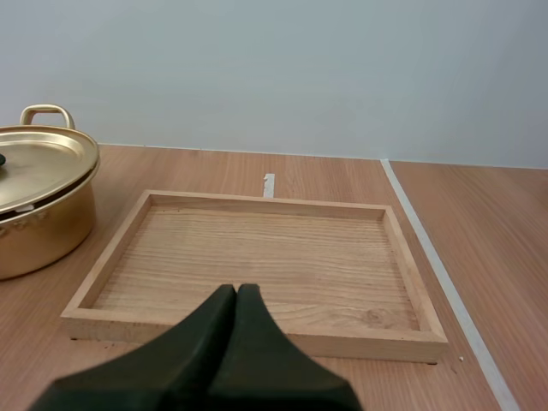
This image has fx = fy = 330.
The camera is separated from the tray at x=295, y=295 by 265 mm.
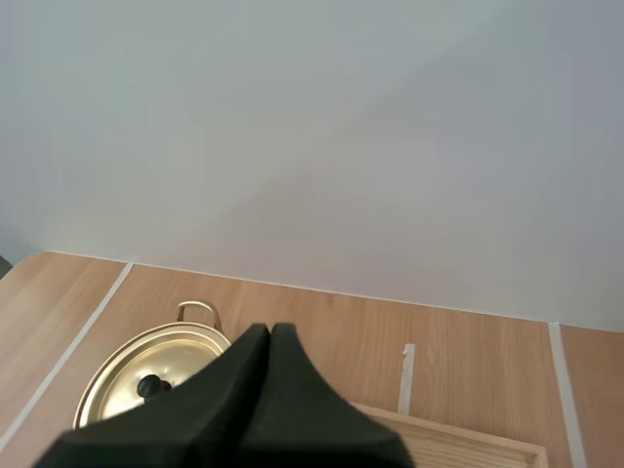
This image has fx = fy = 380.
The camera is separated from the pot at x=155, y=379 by 361 mm.
